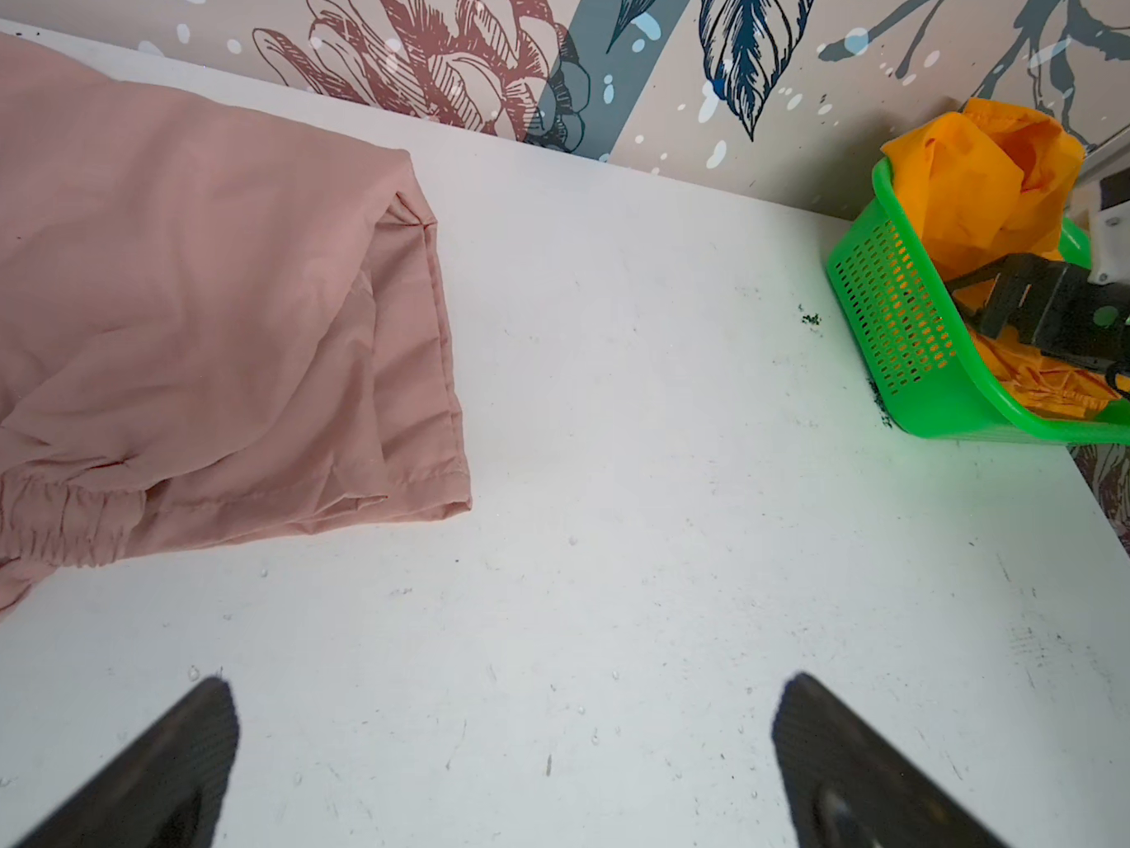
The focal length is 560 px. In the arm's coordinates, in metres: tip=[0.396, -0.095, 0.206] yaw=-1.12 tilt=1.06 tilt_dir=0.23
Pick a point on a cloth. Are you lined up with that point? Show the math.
Cloth: pixel (81, 311)
Spot straight below the gripper: (336, 734)
Offset right in the picture ≈ -0.137 m
Offset up in the picture ≈ 0.148 m
Picture right, in the arm's axes = (cos(yaw), sin(yaw)) = (cos(-1.12), sin(-1.12)) = (0.436, -0.900)
Picture up, in the arm's axes = (-sin(yaw), cos(yaw)) = (0.900, 0.436)
Move = offset right × picture right + offset up × picture up = -0.137 × (0.436, -0.900) + 0.148 × (0.900, 0.436) = (0.073, 0.188) m
Goal = tip + move = (0.396, -0.095) + (0.073, 0.188) = (0.469, 0.093) m
Distance to move = √(0.073² + 0.188²) = 0.202 m
Lined up (within 0.02 m)? 0.202 ≥ 0.02, so no
